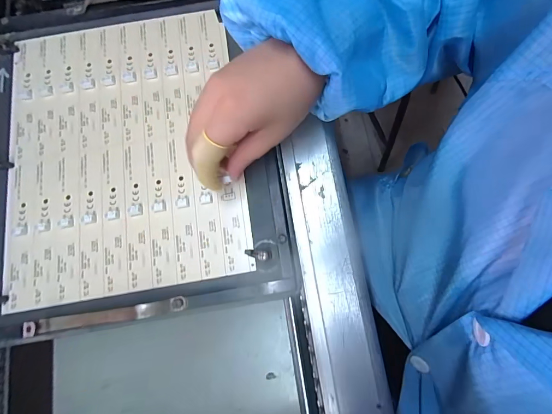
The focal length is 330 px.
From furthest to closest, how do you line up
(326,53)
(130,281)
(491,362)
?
(130,281) > (491,362) > (326,53)

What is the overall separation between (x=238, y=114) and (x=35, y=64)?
25.8 centimetres

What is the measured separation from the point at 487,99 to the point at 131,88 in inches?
12.40

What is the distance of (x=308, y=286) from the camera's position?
265 mm

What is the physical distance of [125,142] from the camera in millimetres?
310

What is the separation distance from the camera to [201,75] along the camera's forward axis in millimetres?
317

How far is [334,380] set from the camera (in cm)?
24.7

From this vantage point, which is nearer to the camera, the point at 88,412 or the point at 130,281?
the point at 130,281

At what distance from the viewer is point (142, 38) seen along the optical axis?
1.082 feet

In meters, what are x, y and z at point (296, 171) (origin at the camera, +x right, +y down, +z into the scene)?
(0.019, -0.031, 0.277)

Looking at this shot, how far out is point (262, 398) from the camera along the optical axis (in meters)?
0.359

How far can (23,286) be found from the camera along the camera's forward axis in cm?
29.3

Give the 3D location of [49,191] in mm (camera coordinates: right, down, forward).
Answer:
(-200, -15, 307)

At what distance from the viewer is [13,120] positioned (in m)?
0.324

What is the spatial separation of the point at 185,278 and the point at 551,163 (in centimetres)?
27.5

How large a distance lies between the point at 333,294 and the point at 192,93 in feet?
0.731

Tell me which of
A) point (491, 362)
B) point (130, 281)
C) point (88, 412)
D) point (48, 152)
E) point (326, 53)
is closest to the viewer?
point (326, 53)

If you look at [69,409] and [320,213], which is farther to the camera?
[69,409]

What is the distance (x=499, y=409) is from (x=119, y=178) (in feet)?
1.152

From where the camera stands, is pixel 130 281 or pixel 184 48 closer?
pixel 130 281

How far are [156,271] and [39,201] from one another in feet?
0.414

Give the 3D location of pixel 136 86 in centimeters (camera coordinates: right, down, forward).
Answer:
(-13.3, -11.6, 31.9)

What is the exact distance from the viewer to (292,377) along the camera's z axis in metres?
0.356
